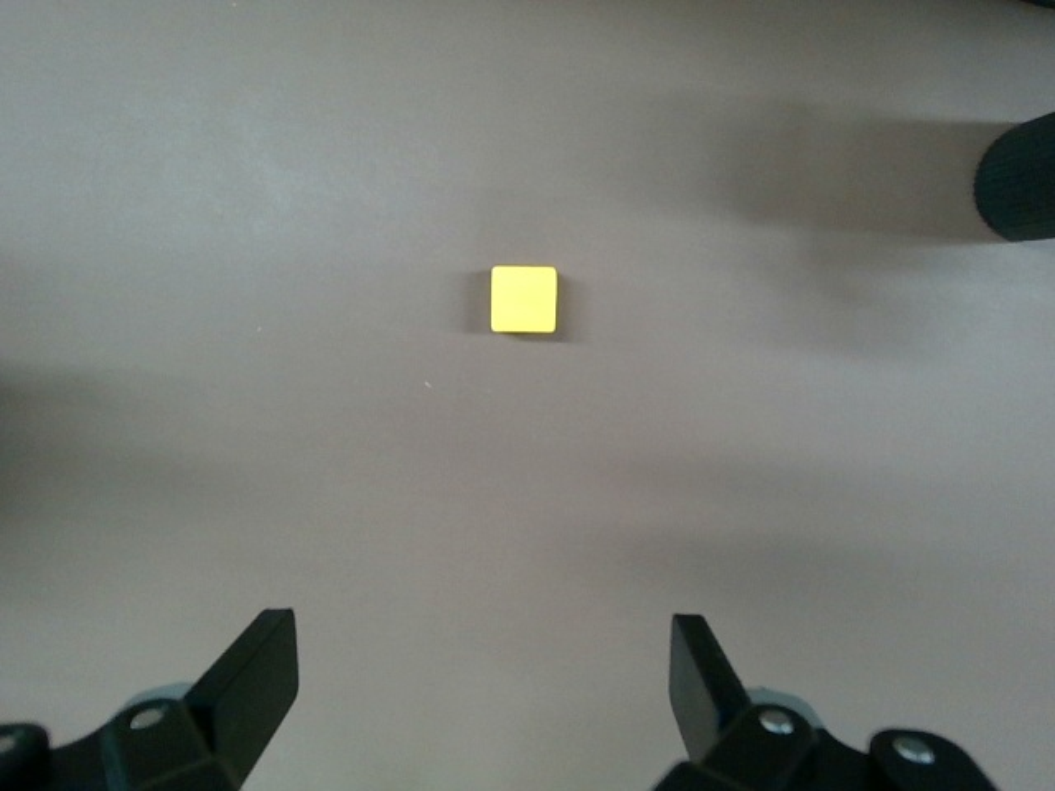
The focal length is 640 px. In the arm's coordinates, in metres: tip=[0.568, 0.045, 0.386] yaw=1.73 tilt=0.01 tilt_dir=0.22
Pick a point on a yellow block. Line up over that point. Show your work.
Yellow block: at (521, 289)
Where the gripper would land: (514, 409)
Error right in the picture ≈ 0.008 m
Error up in the picture ≈ 0.099 m
Picture right, in the arm's axes = (cos(yaw), sin(yaw)) = (cos(1.73), sin(1.73)) = (-0.159, 0.987)
Picture up, in the arm's axes = (-sin(yaw), cos(yaw)) = (-0.987, -0.159)
Move = error right · picture right + error up · picture up = 0.008 · (-0.159, 0.987) + 0.099 · (-0.987, -0.159) = (-0.099, -0.008) m
New position = tip + move = (0.568, 0.045) + (-0.099, -0.008) = (0.469, 0.037) m
Distance to move = √((-0.099)² + (-0.008)²) = 0.099 m
Lined up before moving (within 0.02 m)? 0.099 ≥ 0.02, so no
